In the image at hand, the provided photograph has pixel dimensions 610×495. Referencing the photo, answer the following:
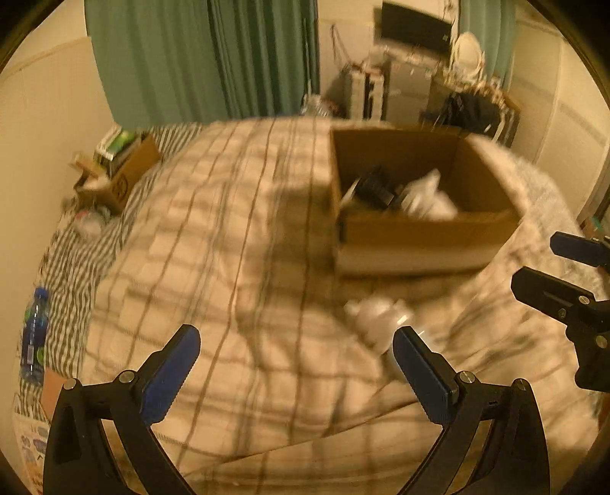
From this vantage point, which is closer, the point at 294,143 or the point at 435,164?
the point at 435,164

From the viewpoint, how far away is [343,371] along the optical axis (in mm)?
199

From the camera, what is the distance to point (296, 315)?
239 mm

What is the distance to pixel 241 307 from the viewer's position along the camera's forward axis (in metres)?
0.24

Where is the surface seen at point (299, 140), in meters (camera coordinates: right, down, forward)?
(-0.006, -0.231, 0.440)

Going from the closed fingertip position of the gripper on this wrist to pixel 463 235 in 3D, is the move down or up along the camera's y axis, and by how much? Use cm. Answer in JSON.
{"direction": "up", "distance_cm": 5.3}

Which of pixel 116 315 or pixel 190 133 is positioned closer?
pixel 116 315

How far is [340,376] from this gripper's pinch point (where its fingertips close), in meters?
0.11

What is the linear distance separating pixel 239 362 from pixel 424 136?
1.262ft

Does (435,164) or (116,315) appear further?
(435,164)

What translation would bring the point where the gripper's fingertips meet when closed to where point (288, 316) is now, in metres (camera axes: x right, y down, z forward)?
(-0.014, 0.031, 0.107)

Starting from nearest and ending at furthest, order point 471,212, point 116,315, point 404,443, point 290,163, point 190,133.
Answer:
point 404,443 → point 116,315 → point 471,212 → point 290,163 → point 190,133

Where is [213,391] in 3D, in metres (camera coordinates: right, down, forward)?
(-0.083, 0.129, 0.182)

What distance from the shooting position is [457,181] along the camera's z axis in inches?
11.90

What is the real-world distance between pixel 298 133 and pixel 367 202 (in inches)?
11.00

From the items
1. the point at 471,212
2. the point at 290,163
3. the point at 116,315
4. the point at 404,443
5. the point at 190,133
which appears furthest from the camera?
the point at 190,133

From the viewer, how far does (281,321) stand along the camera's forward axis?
23.3 cm

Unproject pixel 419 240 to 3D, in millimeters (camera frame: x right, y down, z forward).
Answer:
(113, -13, 206)

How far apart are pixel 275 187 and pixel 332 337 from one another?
0.788 ft

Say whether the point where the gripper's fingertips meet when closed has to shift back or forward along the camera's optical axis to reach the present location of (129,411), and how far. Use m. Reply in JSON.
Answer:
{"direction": "back", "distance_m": 0.087}

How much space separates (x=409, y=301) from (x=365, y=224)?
0.374ft

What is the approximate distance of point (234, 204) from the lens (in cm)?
32.7

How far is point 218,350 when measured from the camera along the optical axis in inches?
8.24

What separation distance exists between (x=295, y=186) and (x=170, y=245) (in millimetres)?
205

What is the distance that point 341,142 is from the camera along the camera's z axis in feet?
1.04

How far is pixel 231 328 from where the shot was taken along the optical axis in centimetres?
22.8

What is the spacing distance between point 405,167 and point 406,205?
116 mm
